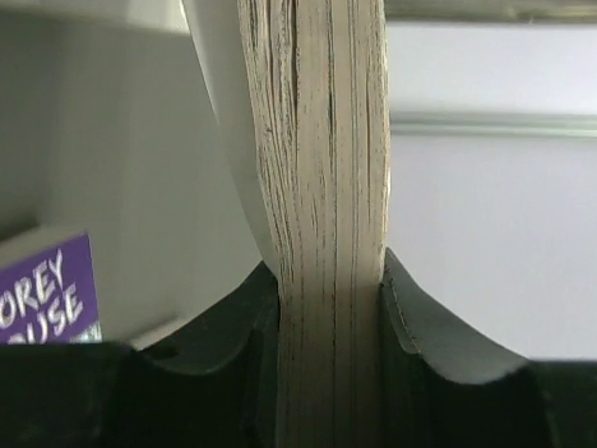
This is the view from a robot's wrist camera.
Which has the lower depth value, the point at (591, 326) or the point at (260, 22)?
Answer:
The point at (260, 22)
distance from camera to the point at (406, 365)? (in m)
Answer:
Approx. 0.064 meters
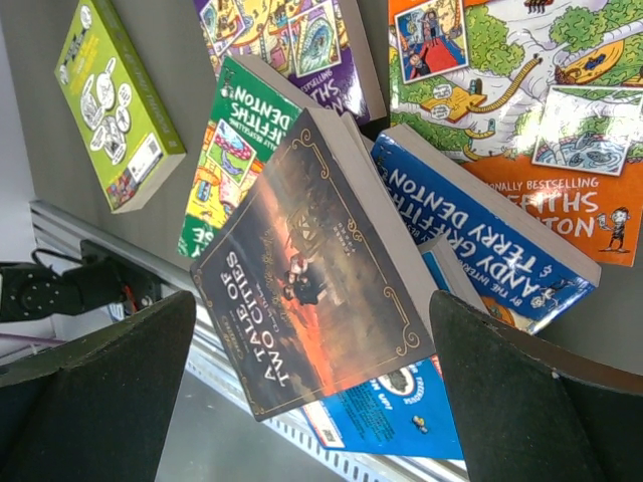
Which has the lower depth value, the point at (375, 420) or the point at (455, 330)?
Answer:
The point at (455, 330)
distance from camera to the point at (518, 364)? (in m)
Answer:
Approx. 0.085 meters
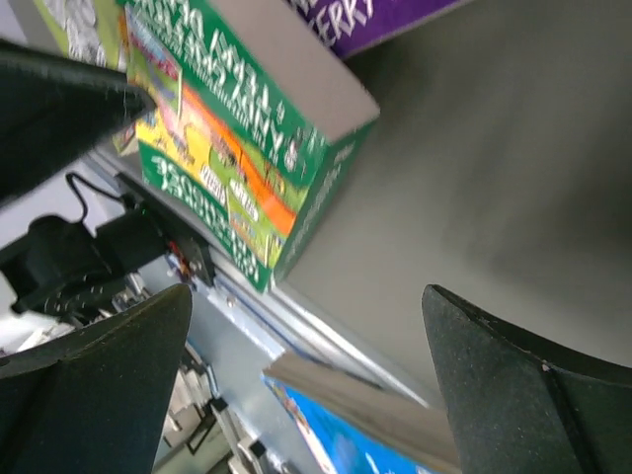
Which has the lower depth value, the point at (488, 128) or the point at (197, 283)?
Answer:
The point at (488, 128)
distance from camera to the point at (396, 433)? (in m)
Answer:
Approx. 0.226 meters
